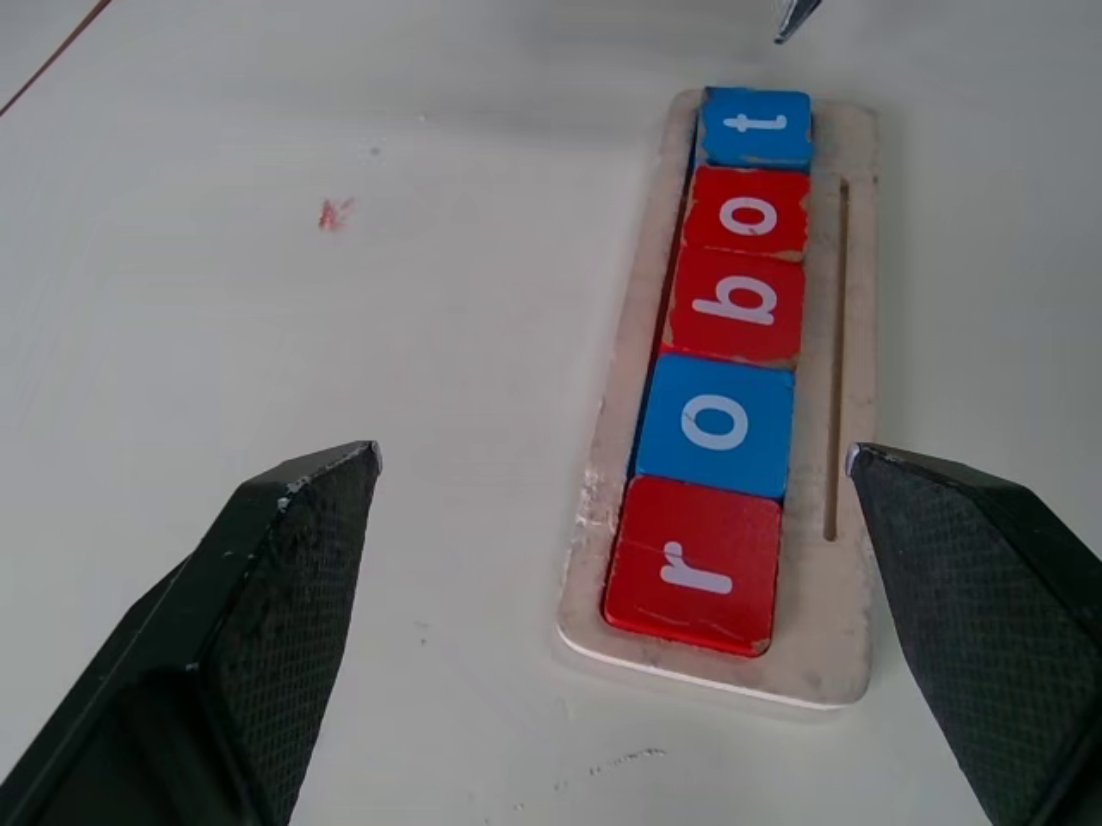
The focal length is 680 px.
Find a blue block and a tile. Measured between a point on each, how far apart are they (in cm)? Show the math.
Blue block: pixel (717, 420), depth ≈ 14.3 cm
Tile: pixel (694, 558), depth ≈ 12.9 cm
Difference across the image ≈ 2.7 cm
Depth difference = 14.3 − 12.9 = 1.4 cm
Total distance = √(difference across the image² + depth difference²) = √(2.7² + 1.4²) = 3.0 cm
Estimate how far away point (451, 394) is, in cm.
16.4
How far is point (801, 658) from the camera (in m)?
0.124
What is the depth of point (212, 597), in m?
0.061
